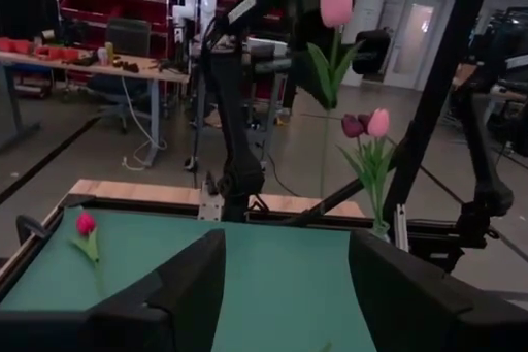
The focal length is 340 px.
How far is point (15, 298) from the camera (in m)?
0.519
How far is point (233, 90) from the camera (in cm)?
70.8
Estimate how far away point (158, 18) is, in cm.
352.6
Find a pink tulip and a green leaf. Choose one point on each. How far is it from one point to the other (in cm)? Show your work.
Pink tulip: pixel (378, 123), depth ≈ 57.0 cm
Green leaf: pixel (322, 65), depth ≈ 43.1 cm
Gap across the image ≈ 13.1 cm
Depth gap = 57.0 - 43.1 = 13.9 cm
Total distance = √(gap across the image² + depth gap²) = √(13.1² + 13.9²) = 19.1 cm
